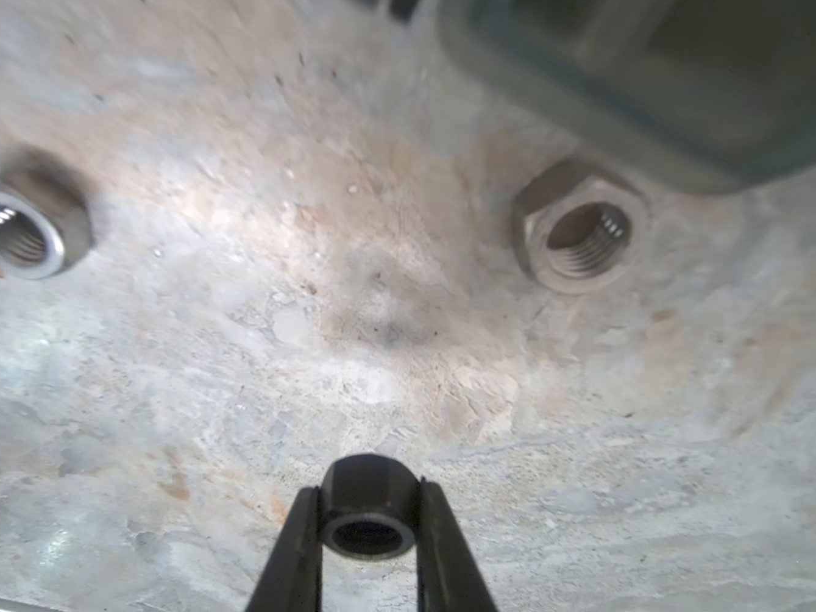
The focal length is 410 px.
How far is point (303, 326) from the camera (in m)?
0.114
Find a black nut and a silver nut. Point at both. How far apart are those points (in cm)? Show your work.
Black nut: pixel (368, 486), depth ~ 8.8 cm
Silver nut: pixel (576, 242), depth ~ 9.6 cm
Offset in the image plane ~ 6.9 cm
Depth offset = 9.6 - 8.8 = 0.8 cm
Straight-line distance = sqrt(offset in the image plane**2 + depth offset**2) = sqrt(6.9**2 + 0.8**2) = 6.9 cm
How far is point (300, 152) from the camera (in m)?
0.090
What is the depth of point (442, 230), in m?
0.098
